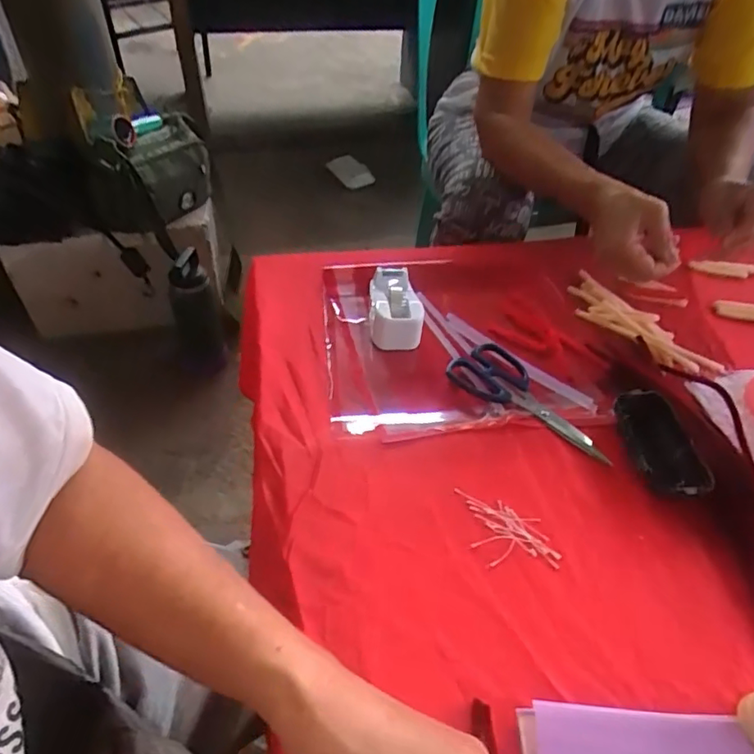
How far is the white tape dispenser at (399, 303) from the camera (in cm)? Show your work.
Opposite edges: (397, 267), (395, 351)
Actual span parallel to the image plane ≈ 9.5 cm
Span in the image = √((397 - 395)² + (351 - 267)²) = 84 px
Focal length ≈ 560 px
Distance = focal length · actual span / span in the image = 560 · 9.5 / 84 = 63.3 cm
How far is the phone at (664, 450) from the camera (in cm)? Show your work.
Opposite edges: (625, 392), (689, 496)
Actual span parallel to the image plane ≈ 11.1 cm
Span in the image = √((689 - 625)² + (496 - 392)²) = 122 px
Distance = focal length · actual span / span in the image = 560 · 11.1 / 122 = 51.0 cm
